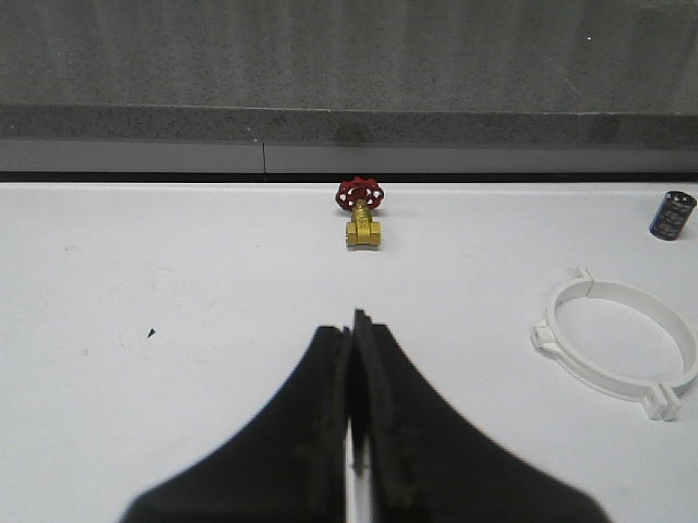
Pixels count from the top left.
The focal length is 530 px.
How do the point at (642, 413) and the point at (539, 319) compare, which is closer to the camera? the point at (642, 413)
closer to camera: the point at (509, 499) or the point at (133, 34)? the point at (509, 499)
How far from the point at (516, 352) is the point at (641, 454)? 0.112 meters
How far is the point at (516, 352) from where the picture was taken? 0.450 meters
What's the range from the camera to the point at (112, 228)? 0.557 meters
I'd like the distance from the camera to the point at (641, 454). 0.380 meters
